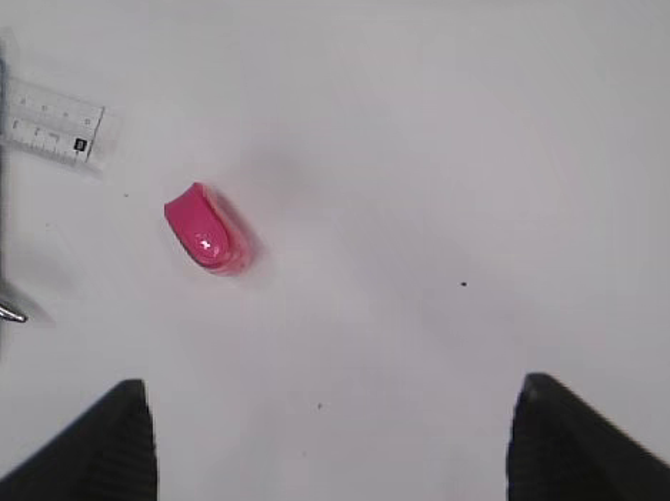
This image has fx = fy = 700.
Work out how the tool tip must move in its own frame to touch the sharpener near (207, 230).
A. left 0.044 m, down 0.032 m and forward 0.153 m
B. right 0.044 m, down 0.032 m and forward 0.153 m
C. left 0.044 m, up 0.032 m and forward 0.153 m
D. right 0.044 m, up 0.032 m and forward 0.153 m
A. left 0.044 m, down 0.032 m and forward 0.153 m
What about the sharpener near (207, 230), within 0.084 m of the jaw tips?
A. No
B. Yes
A. No
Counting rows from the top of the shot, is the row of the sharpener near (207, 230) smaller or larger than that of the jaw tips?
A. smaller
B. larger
A. smaller
